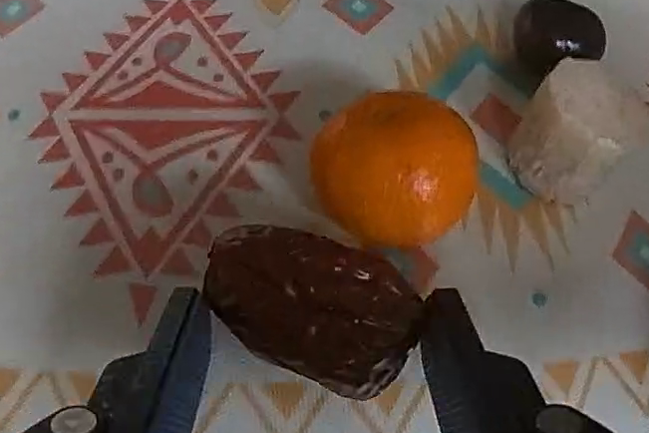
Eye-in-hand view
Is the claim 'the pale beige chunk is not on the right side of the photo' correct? no
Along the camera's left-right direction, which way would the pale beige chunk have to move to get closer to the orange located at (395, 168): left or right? left
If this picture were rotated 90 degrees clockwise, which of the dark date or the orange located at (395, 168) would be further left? the dark date
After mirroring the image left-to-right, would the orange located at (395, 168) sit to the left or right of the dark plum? right
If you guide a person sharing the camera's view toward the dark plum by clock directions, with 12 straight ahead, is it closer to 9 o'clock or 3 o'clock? 3 o'clock
